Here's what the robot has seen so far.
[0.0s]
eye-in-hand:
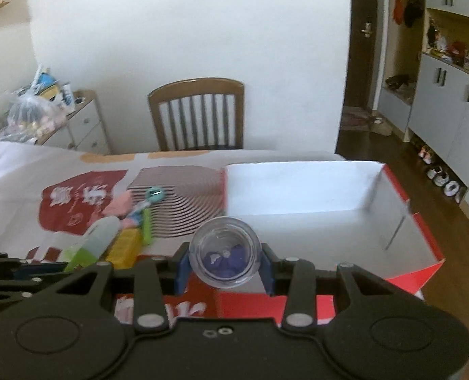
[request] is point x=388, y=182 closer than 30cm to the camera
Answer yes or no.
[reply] No
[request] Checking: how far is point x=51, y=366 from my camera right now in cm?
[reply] Point x=51, y=366 sits 3.2cm from the camera.
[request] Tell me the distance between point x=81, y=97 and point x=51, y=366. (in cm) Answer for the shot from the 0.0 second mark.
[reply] The distance separating point x=81, y=97 and point x=51, y=366 is roughly 136.9cm.
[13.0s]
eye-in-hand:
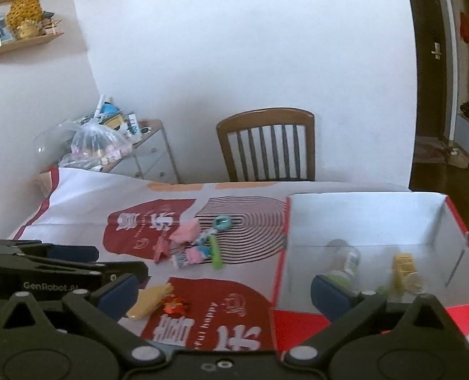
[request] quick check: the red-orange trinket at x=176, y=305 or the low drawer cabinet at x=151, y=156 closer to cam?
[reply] Between the red-orange trinket at x=176, y=305 and the low drawer cabinet at x=151, y=156, the one more in the foreground is the red-orange trinket.
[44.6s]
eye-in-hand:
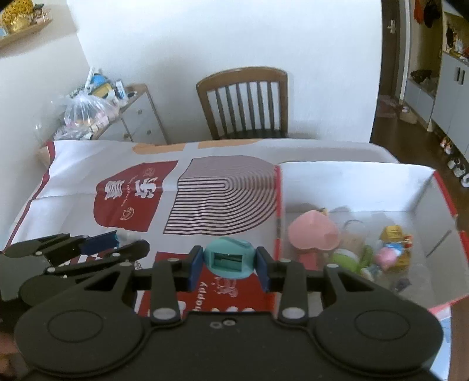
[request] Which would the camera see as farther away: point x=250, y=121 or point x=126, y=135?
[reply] Comparing point x=250, y=121 with point x=126, y=135, the object at greater depth is point x=250, y=121.
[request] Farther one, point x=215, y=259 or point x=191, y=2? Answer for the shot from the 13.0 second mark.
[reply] In terms of distance to the camera, between point x=215, y=259 and point x=191, y=2 the larger belongs to point x=191, y=2.
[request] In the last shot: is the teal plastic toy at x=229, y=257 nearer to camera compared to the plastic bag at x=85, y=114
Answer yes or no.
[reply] Yes
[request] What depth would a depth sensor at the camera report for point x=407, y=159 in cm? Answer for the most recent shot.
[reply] The z-distance from the camera to point x=407, y=159 is 138.6cm.
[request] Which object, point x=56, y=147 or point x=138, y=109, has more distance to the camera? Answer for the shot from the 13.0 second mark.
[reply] Out of point x=56, y=147 and point x=138, y=109, the one further from the camera is point x=138, y=109.
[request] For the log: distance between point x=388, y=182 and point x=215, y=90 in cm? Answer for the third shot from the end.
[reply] The distance from point x=388, y=182 to point x=215, y=90 is 93.3cm.
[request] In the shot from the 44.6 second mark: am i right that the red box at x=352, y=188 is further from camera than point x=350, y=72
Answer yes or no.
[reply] No
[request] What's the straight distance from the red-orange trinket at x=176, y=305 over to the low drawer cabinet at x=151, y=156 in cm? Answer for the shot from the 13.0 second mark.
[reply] The distance separating the red-orange trinket at x=176, y=305 and the low drawer cabinet at x=151, y=156 is roughly 98.3cm.
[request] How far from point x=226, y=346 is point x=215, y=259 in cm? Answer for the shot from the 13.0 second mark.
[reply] Between point x=215, y=259 and point x=226, y=346, the distance is 16.0cm.
